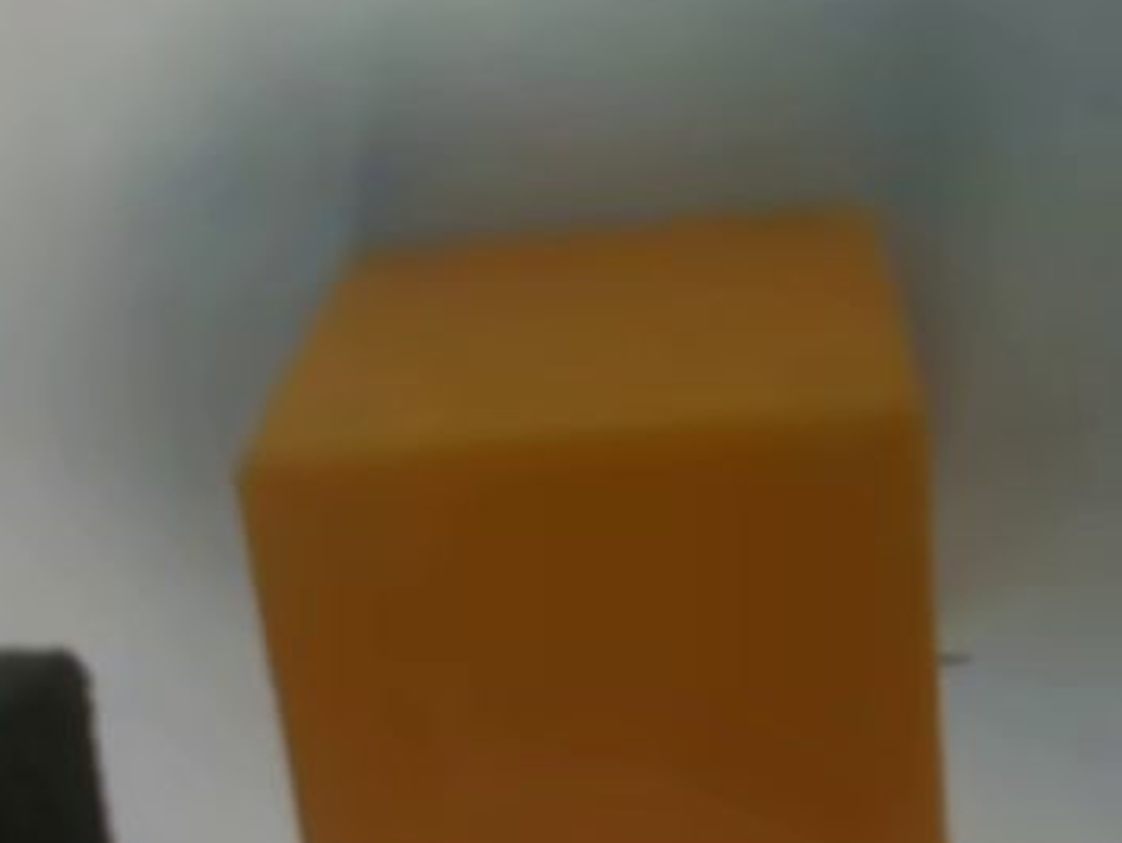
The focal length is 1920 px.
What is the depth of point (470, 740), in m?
0.120
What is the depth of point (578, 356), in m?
0.129
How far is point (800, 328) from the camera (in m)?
0.131
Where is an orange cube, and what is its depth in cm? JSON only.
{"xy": [613, 581], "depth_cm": 11.8}
